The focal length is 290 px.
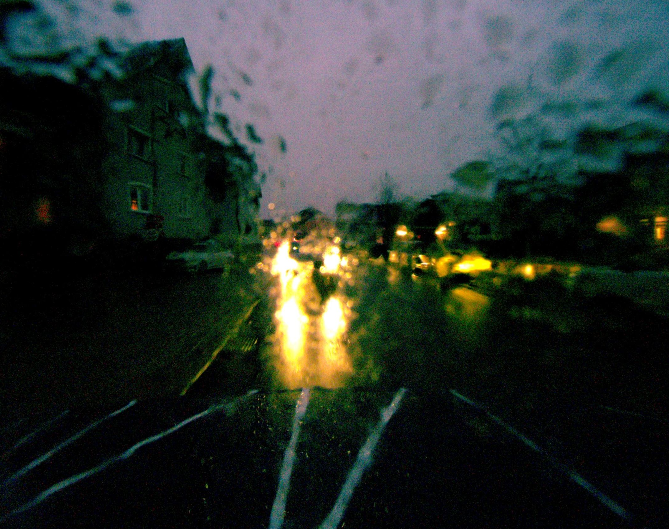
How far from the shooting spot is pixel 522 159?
27.2ft

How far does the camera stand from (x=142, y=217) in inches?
447

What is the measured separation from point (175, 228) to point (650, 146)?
33.6m

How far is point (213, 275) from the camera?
1310 centimetres

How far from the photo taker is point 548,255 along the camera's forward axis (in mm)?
15061

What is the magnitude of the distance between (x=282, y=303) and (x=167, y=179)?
32.3ft

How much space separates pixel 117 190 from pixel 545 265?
1723 cm

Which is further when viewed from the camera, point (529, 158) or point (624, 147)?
point (624, 147)

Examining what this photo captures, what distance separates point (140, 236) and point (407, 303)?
10.8 metres

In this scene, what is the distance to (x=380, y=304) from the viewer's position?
7.75 meters

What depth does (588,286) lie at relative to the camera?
650cm

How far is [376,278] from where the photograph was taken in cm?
1307

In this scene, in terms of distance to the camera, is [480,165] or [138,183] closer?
[480,165]

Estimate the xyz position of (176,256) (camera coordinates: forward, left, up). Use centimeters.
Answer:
(1247, 729, 33)

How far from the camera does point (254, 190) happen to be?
91.7ft

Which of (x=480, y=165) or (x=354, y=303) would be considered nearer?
(x=354, y=303)

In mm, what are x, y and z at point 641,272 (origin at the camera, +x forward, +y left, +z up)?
(5643, -5322, -108)

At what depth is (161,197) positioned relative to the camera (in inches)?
496

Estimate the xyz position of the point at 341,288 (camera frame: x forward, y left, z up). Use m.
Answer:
(10.12, -0.16, -0.83)

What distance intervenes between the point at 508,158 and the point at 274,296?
8208mm

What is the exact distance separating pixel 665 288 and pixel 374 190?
18.4m

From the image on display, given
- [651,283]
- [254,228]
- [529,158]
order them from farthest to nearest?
[254,228] > [529,158] > [651,283]

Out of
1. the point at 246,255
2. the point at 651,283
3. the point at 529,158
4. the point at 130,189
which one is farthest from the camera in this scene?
the point at 246,255
